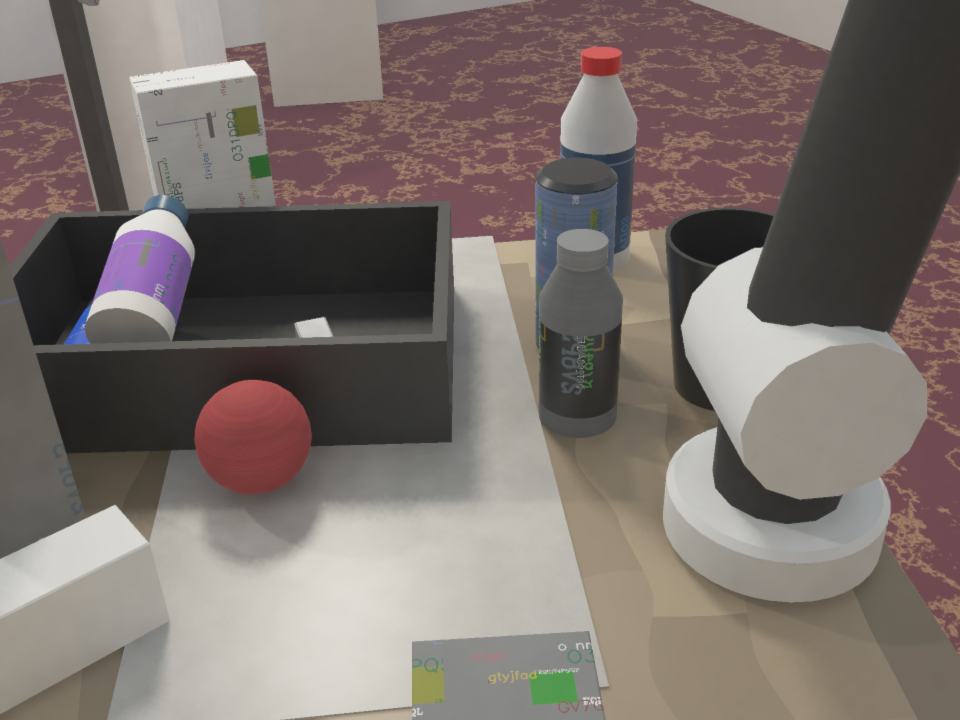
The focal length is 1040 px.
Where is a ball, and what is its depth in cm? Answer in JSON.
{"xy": [252, 437], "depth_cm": 57.8}
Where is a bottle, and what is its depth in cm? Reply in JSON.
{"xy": [144, 277], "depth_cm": 65.0}
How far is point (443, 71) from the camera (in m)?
3.50
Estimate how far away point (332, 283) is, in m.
0.81
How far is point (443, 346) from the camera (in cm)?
61.8
